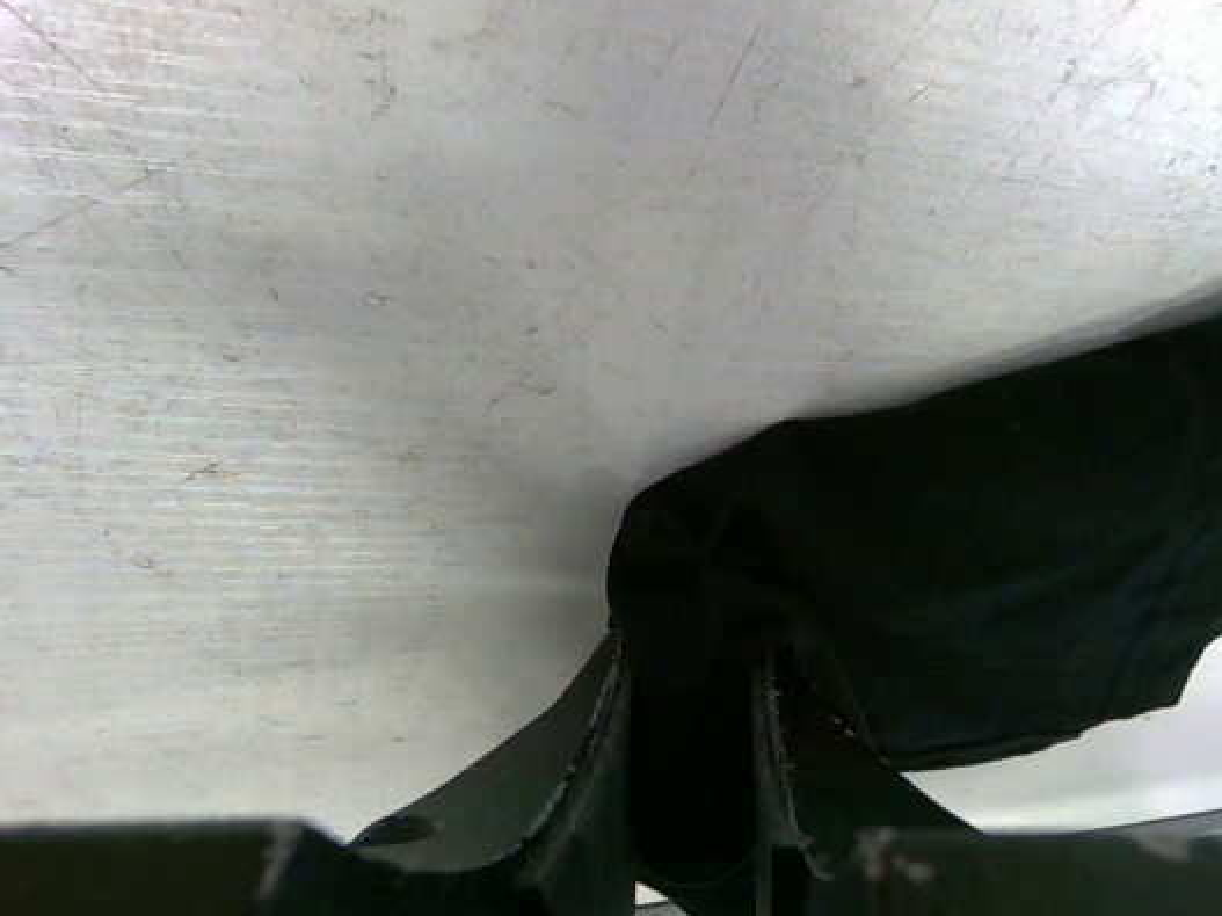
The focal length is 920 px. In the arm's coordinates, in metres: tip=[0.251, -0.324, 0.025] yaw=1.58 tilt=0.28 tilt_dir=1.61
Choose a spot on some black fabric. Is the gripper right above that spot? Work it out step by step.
Black fabric: pixel (1002, 564)
Where the gripper would land: (706, 644)
Offset right in the image ≈ 0.053 m
Offset up in the image ≈ 0.001 m
Image right, in the arm's axes = (cos(yaw), sin(yaw)) = (cos(1.58), sin(1.58)) = (-0.009, 1.000)
Image up, in the arm's axes = (-sin(yaw), cos(yaw)) = (-1.000, -0.009)
Move = offset right × image right + offset up × image up = 0.053 × (-0.009, 1.000) + 0.001 × (-1.000, -0.009) = (-0.001, 0.053) m
Goal = tip + move = (0.251, -0.324) + (-0.001, 0.053) = (0.250, -0.271) m
Distance to move = √((-0.001)² + 0.053²) = 0.053 m
Lined up (within 0.02 m)? 0.053 ≥ 0.02, so no
